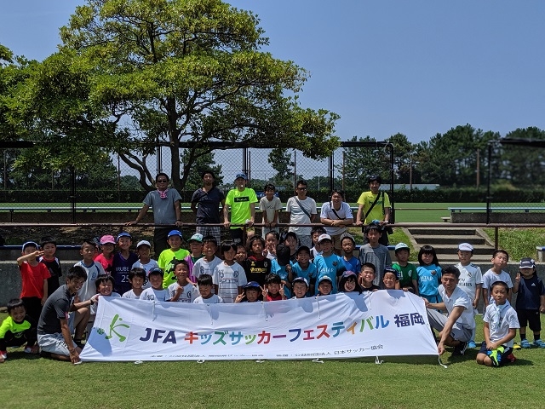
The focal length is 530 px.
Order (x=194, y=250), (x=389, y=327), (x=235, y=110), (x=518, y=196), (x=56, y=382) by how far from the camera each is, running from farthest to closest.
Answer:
(x=235, y=110) → (x=194, y=250) → (x=389, y=327) → (x=56, y=382) → (x=518, y=196)

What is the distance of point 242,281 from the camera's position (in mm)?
7148

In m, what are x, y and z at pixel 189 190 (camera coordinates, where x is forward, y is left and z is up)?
(17.66, 2.75, 0.46)

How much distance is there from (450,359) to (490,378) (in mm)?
774

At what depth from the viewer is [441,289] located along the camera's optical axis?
22.4ft

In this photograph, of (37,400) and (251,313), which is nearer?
(37,400)

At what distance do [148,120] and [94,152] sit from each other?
5.02ft

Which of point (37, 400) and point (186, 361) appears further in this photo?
point (186, 361)

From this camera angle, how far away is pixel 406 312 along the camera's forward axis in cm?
655

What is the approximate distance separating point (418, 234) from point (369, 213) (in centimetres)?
571

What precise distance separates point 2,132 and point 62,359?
7.67 metres

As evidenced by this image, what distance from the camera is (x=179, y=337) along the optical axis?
6.51m

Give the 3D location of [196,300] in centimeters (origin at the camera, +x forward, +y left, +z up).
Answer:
(691, 99, -124)

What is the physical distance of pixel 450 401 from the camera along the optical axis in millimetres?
4879

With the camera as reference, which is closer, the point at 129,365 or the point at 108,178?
the point at 129,365

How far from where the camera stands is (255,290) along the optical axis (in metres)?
6.92

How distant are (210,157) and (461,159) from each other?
1022 cm

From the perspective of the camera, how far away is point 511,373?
5742mm

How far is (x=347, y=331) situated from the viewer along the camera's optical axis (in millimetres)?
6543

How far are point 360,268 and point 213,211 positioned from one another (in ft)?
9.14

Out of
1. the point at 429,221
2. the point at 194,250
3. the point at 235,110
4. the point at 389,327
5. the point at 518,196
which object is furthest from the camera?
the point at 429,221

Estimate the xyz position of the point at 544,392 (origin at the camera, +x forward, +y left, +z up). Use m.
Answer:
(5.14, -2.62, -1.81)

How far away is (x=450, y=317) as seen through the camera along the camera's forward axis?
653 cm
